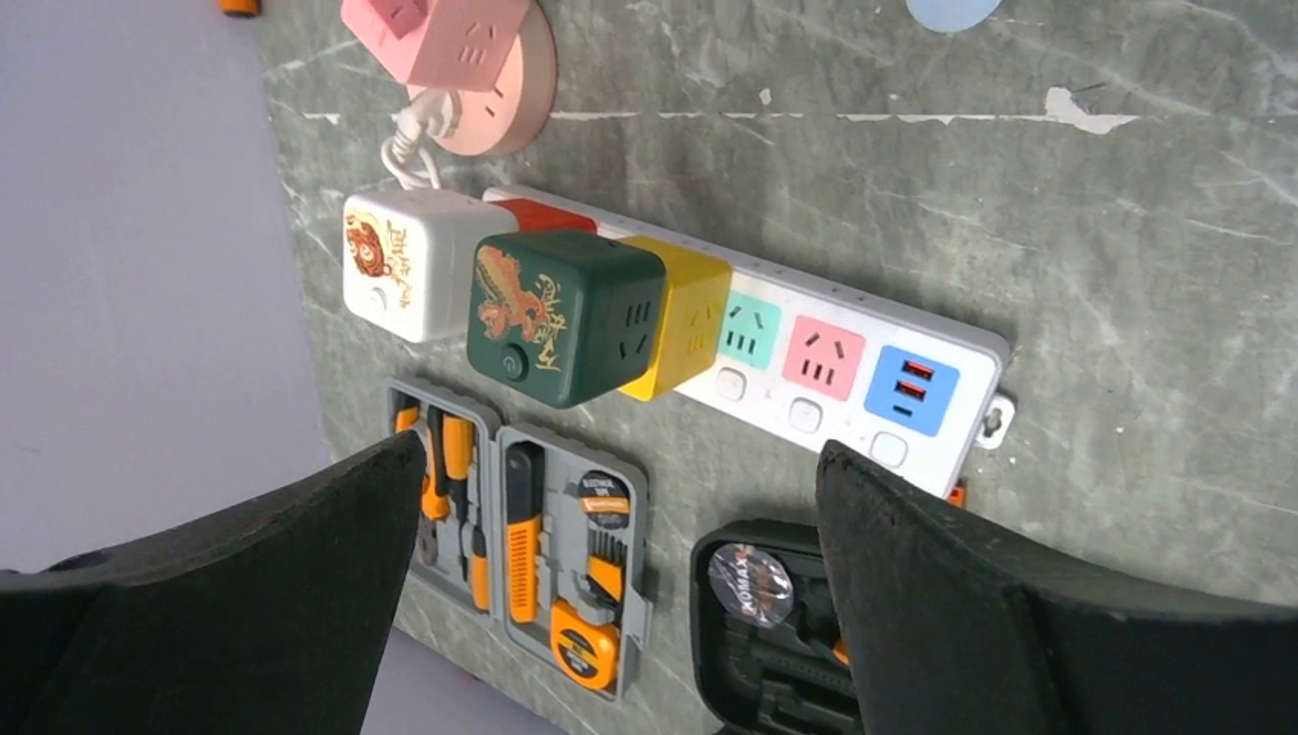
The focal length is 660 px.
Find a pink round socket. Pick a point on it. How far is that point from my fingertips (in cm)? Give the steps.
Where the fingertips would meet: at (620, 449), depth ≈ 14.9 cm
Pink round socket: at (502, 114), depth ≈ 37.8 cm
Ahead = object depth - fingertip depth = 37.8 - 14.9 = 22.9 cm
Right of the fingertips ≈ -7.7 cm
Down from the fingertips ≈ -16.5 cm
Straight-line distance = sqrt(ahead^2 + right^2 + down^2) = sqrt(22.9^2 + (-7.7)^2 + (-16.5)^2) = 29.3 cm
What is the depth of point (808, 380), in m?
0.319
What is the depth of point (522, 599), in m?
0.516
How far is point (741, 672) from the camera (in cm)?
42.8
